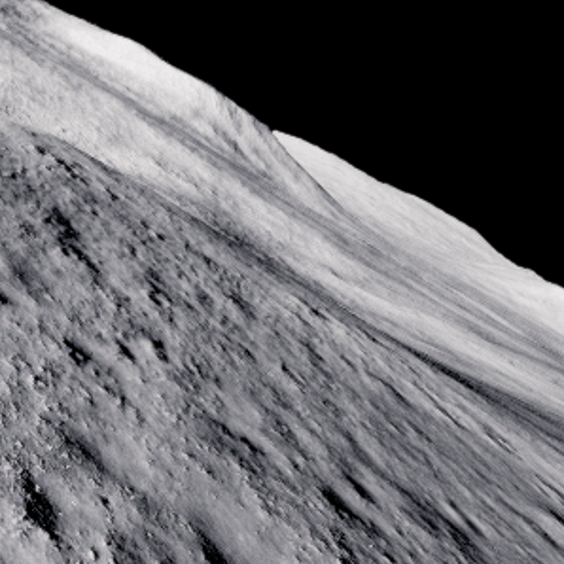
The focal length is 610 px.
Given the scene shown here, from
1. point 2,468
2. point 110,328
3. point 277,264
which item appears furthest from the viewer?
point 277,264

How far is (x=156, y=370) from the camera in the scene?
928 centimetres

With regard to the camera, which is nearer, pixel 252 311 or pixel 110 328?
pixel 110 328

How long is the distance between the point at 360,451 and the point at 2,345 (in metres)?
6.78

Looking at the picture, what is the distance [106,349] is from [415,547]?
5024 millimetres

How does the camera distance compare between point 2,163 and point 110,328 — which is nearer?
point 110,328

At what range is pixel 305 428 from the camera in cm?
1089

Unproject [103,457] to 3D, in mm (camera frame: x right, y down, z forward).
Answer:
(-1926, 1858, 6436)

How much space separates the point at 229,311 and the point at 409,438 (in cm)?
471

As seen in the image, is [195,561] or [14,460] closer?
[14,460]

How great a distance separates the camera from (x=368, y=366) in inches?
726

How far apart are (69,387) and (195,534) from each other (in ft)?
7.49

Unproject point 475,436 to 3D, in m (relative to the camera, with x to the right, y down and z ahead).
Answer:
(4.88, 3.97, 18.11)

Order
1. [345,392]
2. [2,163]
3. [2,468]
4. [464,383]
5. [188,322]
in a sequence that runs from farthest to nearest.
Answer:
1. [464,383]
2. [2,163]
3. [345,392]
4. [188,322]
5. [2,468]

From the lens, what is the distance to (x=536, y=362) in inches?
3289

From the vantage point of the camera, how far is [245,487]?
25.6 ft

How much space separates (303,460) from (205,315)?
4.76 m

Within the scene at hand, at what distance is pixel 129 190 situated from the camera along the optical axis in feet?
76.8

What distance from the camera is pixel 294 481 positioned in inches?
346

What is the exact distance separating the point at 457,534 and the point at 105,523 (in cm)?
682

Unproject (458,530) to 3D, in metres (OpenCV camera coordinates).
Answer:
(2.63, 3.86, 10.90)

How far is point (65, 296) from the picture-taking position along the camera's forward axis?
968 centimetres

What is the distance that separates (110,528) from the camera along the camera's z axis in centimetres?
556
